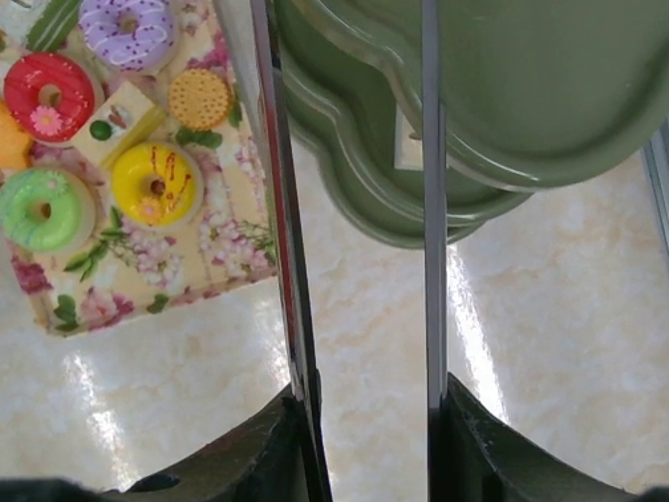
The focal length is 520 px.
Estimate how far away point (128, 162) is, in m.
0.395
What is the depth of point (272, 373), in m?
0.457
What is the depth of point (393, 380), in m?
0.467
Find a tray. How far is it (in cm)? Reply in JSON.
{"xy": [560, 79], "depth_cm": 20.0}
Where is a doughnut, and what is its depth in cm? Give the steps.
Location: (44, 205)
Endpoints: (45, 167), (45, 251)
Apparent size = 251 - 167 = 84 px
Real size ≈ 6.3 cm
Distance from the camera = focal length * real size / apparent size = 520 * 6.3 / 84 = 39.0 cm
